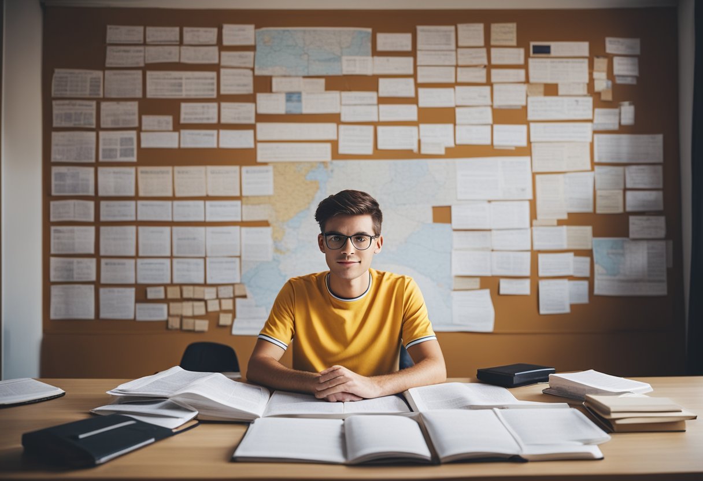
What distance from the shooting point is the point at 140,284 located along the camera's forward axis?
9.73ft

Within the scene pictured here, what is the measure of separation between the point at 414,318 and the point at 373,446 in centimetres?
85

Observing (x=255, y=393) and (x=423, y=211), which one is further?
(x=423, y=211)

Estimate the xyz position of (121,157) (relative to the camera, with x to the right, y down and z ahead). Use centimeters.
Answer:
(-138, -50, 296)

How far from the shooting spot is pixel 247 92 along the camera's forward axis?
2.98 metres

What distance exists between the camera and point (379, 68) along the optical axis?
3004 millimetres

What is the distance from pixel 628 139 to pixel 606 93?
31 cm

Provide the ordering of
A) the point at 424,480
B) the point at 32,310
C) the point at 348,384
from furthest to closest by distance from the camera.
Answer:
the point at 32,310 → the point at 348,384 → the point at 424,480

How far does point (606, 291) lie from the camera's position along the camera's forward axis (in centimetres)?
300

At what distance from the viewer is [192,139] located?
9.78 feet

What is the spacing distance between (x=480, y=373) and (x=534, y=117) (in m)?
1.92

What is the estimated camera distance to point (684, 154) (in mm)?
2996

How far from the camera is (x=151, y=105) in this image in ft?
9.77

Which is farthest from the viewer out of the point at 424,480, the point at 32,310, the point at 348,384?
the point at 32,310

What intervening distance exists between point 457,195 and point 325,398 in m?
1.87

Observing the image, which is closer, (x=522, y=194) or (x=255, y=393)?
(x=255, y=393)

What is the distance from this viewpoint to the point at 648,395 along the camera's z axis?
1.53 meters

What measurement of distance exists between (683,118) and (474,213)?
54.9 inches

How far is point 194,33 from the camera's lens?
2.99 m

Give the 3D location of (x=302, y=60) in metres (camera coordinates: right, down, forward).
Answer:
(-0.30, -1.09, 2.98)

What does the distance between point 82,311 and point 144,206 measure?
2.38 feet

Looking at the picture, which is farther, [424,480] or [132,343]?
[132,343]

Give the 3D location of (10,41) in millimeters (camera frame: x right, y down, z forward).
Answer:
(-2019, -1178, 2914)
